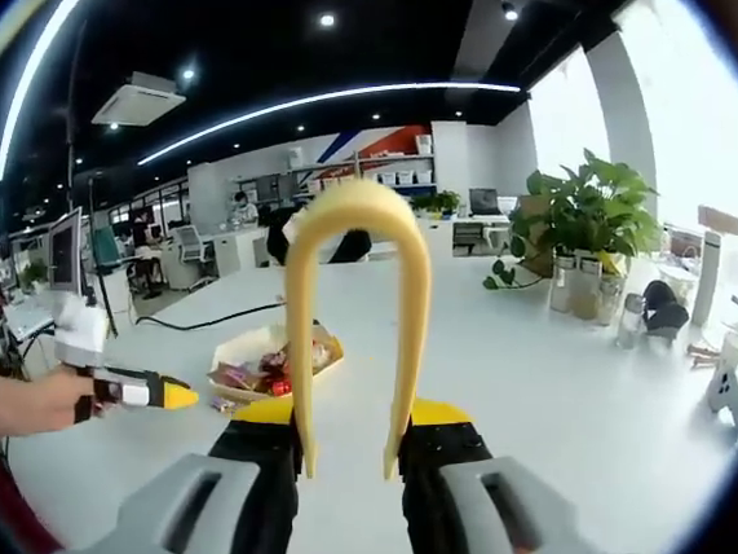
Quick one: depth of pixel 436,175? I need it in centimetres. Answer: roughly 442.0 cm
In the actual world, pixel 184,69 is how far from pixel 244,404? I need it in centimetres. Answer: roughly 314.4 cm
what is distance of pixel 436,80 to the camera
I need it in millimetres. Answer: roughly 2884 mm
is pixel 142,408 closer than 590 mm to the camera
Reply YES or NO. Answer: YES
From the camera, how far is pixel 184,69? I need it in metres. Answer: roughly 1.657 m
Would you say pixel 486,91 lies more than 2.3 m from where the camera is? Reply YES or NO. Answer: YES
